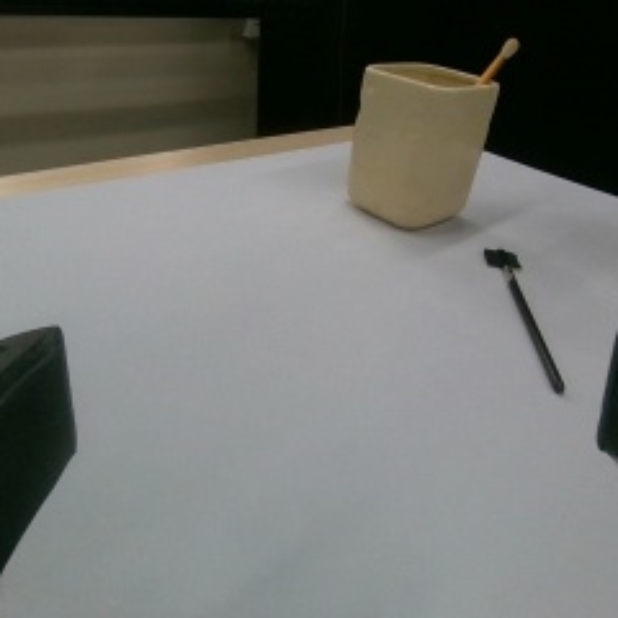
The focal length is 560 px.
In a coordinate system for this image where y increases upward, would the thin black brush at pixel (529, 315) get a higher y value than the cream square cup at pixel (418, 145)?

no

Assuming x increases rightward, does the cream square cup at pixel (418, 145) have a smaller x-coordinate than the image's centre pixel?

no

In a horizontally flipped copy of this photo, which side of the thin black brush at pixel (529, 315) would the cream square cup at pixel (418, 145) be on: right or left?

right

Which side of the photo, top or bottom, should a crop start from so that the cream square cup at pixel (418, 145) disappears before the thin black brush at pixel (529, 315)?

top

